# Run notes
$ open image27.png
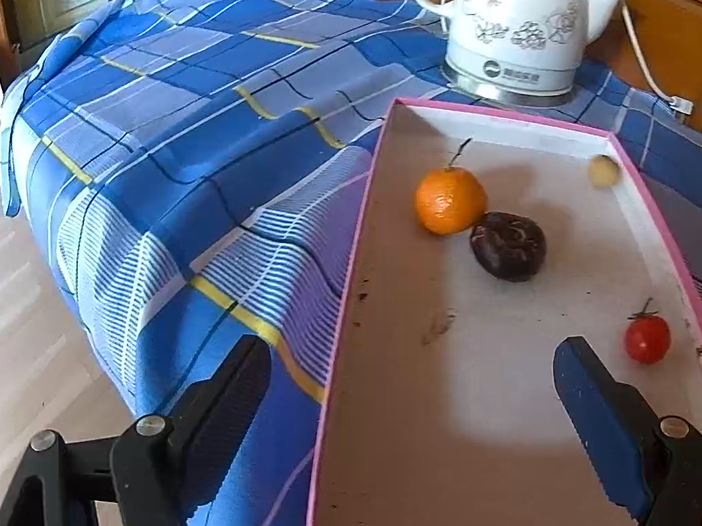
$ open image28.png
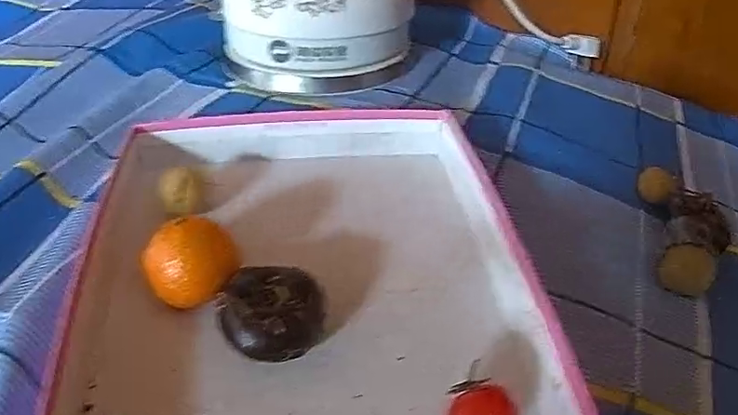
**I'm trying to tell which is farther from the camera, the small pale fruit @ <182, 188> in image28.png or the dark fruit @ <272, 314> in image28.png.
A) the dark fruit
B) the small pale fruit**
B) the small pale fruit

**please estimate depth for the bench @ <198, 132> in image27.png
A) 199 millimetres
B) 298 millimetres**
B) 298 millimetres

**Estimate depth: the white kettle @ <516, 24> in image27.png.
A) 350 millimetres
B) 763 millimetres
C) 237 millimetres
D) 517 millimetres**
A) 350 millimetres

